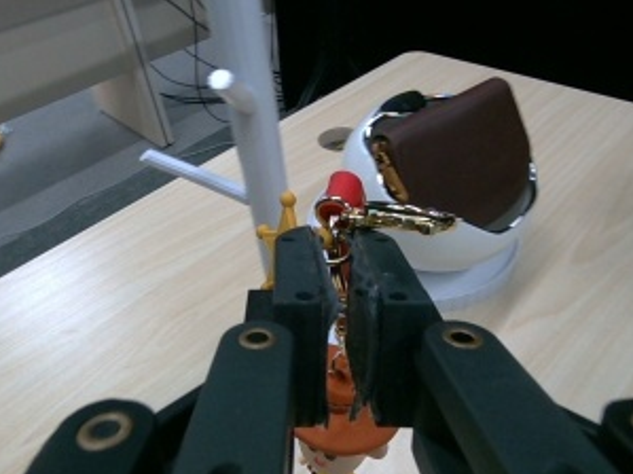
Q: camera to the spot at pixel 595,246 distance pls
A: 14.5 inches.
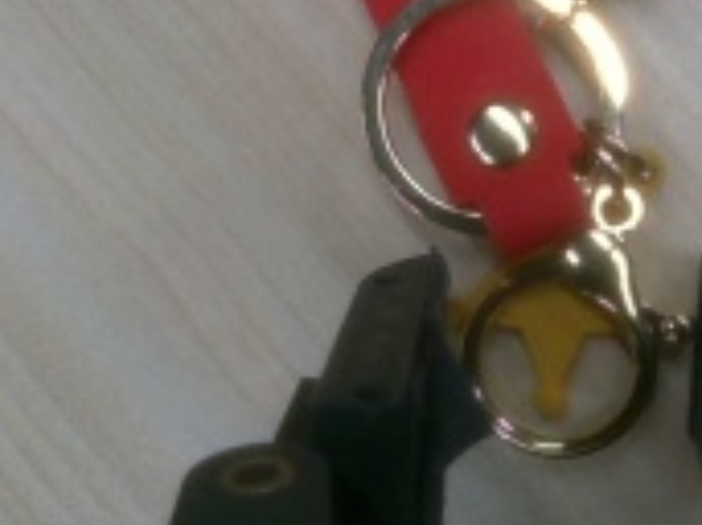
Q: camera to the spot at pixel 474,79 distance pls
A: 4.0 inches.
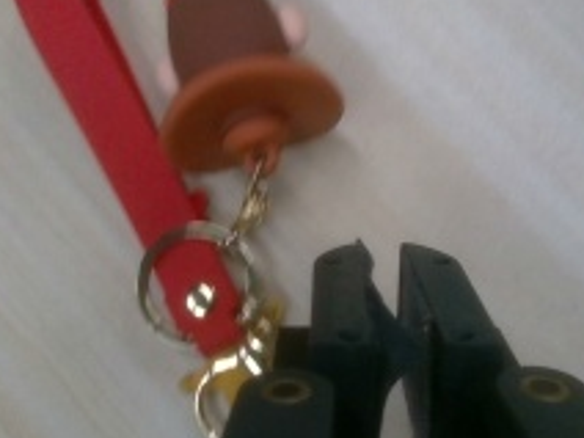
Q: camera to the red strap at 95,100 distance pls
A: 6.1 inches.
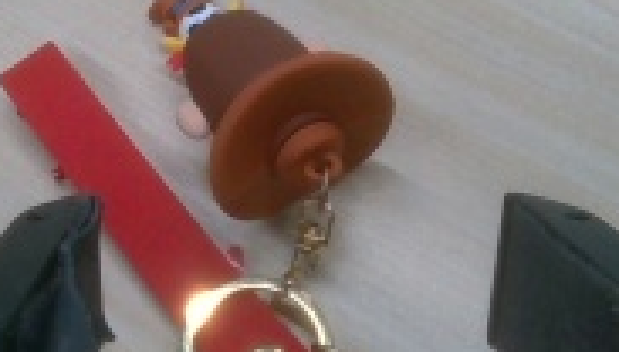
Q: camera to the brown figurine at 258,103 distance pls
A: 5.4 inches.
